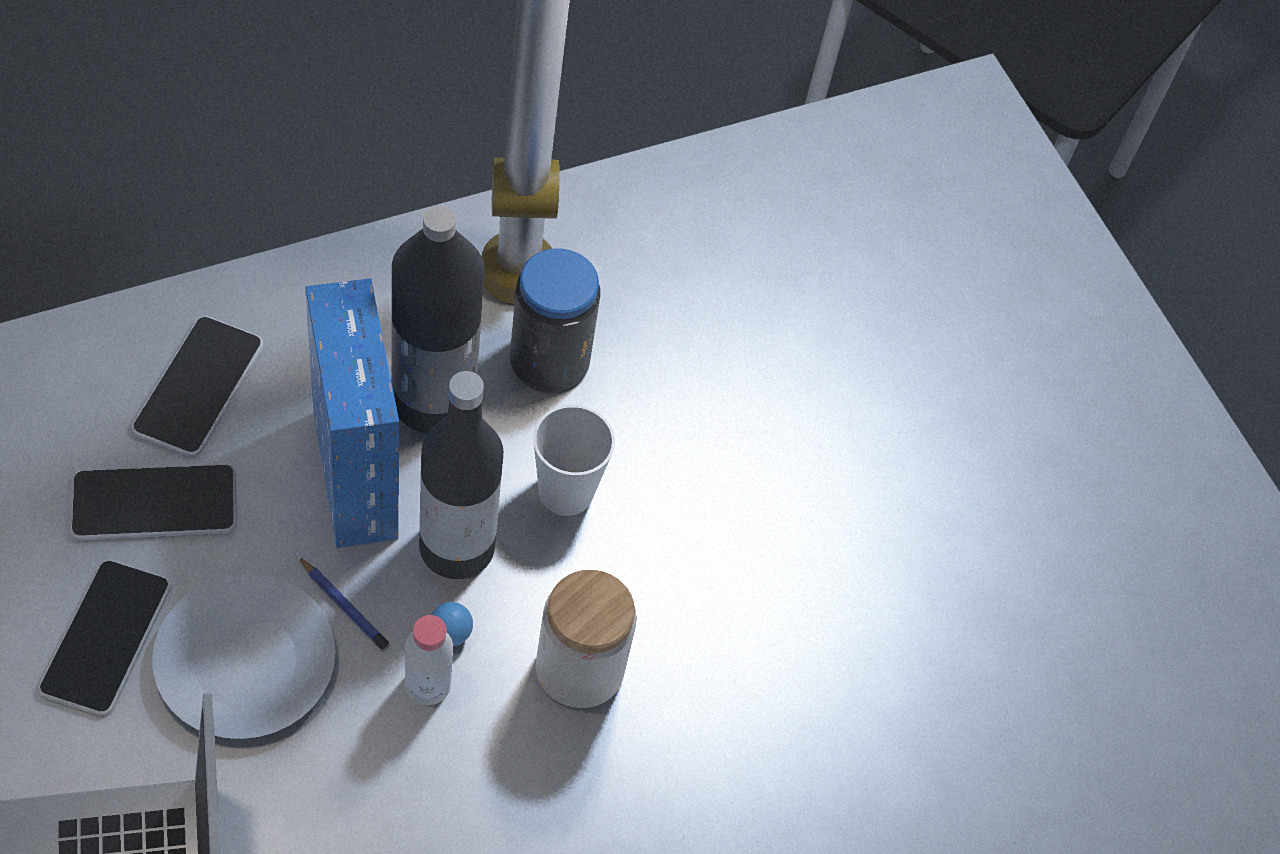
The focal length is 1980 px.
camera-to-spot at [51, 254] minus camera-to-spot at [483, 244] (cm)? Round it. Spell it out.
Seventy-three centimetres

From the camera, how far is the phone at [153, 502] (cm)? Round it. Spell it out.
One hundred ninety-six centimetres

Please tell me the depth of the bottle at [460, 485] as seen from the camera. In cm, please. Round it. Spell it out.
One hundred eighty-one centimetres

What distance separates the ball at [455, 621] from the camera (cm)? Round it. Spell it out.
One hundred ninety centimetres

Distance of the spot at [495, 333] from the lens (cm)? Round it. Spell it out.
Two hundred twelve centimetres

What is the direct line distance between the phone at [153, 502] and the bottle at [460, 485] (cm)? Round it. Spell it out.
Thirty-six centimetres

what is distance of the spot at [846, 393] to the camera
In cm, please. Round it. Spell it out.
Two hundred thirteen centimetres

